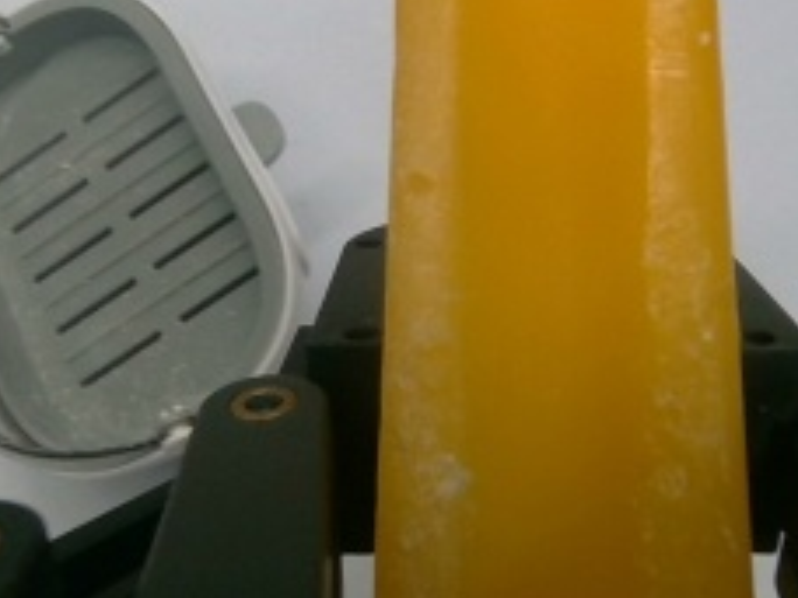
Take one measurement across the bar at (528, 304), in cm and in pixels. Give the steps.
Actual span ≈ 3.5 cm
Opposite edges: (386, 304), (736, 304)
Span in pixels = 736 - 386 = 350 px
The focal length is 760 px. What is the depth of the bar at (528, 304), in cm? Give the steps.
Depth = focal length · actual span / span in pixels = 760 · 3.5 / 350 = 7.6 cm
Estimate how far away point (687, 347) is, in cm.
7.5
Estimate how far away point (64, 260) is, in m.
0.201
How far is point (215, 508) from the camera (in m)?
0.064
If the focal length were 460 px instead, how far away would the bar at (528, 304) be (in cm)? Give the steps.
Depth = focal length · actual span / span in pixels = 460 · 3.5 / 350 = 4.6 cm
